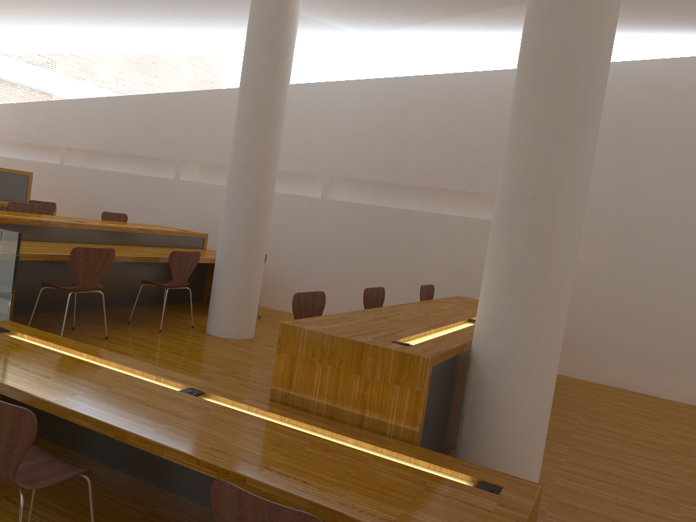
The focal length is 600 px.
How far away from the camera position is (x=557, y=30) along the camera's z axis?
2.76 meters

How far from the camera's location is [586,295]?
570 centimetres

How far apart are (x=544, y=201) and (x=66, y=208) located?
782cm

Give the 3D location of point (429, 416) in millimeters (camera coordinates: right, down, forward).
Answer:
(372, 708, 2736)

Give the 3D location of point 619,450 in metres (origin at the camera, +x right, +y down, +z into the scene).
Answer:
(1.66, 1.16, 3.68)

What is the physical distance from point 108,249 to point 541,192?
10.2ft

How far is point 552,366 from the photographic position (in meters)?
2.87

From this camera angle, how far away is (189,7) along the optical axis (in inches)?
269

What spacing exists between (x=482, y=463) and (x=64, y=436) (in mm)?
2319

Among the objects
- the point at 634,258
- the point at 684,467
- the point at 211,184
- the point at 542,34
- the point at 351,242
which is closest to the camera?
the point at 542,34

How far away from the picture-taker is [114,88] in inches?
336

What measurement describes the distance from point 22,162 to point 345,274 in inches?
226

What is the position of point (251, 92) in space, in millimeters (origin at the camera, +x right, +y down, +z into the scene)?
(-812, -1420, 5088)

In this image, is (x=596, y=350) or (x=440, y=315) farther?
(x=596, y=350)

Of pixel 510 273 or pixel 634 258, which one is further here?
pixel 634 258

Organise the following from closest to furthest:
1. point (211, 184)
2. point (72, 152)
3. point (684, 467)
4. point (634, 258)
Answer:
point (684, 467) → point (634, 258) → point (211, 184) → point (72, 152)

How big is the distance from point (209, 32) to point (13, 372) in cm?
586

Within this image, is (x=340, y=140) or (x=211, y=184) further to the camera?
(x=211, y=184)

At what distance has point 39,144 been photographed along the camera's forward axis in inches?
358

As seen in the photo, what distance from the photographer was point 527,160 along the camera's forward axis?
2816mm

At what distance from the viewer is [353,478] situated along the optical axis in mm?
2130

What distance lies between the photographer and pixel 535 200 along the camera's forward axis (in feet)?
9.15

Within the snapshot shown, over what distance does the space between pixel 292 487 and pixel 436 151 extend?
4893 millimetres
